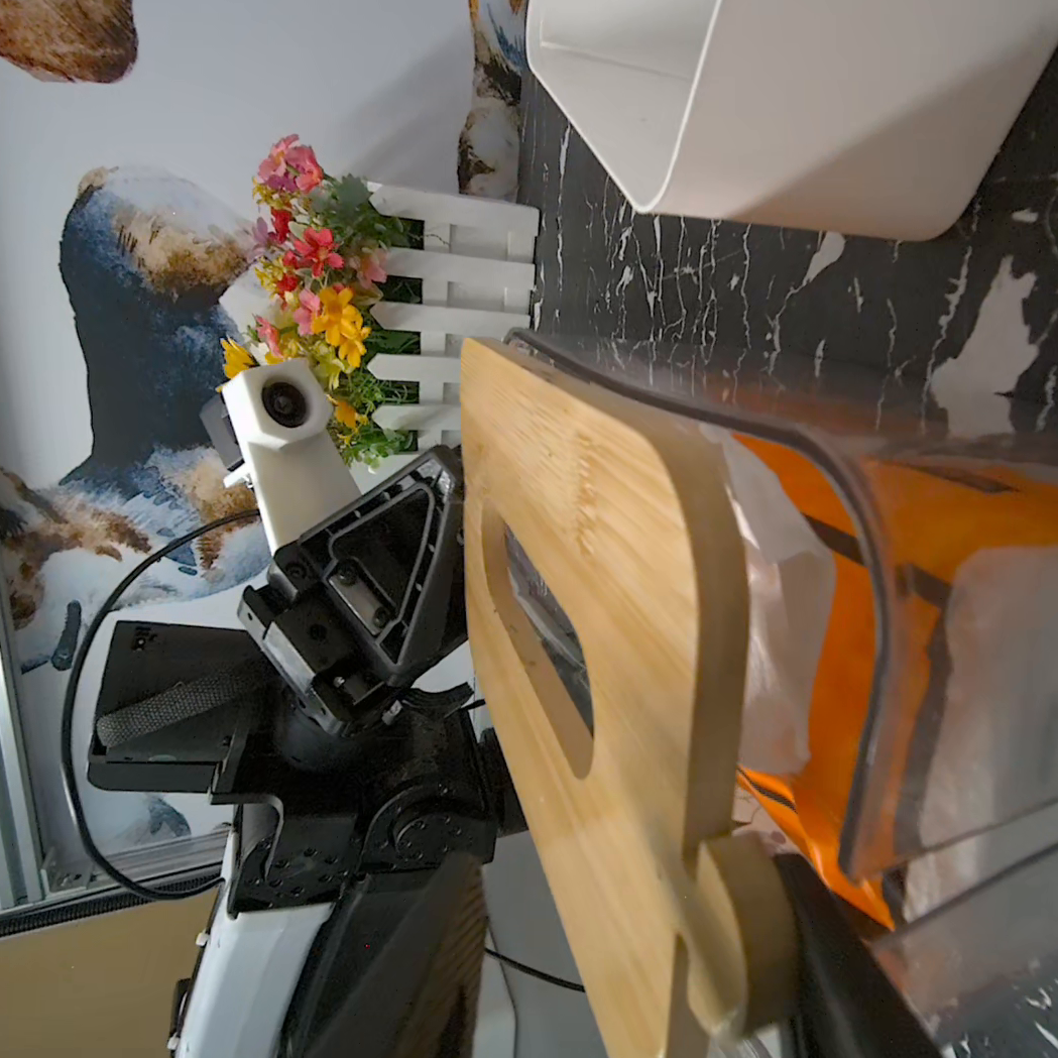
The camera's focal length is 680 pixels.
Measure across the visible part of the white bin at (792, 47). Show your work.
Physical span ~ 14.9 cm
Opposite edges: (531, 62), (1045, 62)
Span in the image = 1045 - 531 = 514 px
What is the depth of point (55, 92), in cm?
48.9
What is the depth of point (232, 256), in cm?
55.9
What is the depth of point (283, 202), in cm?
46.8
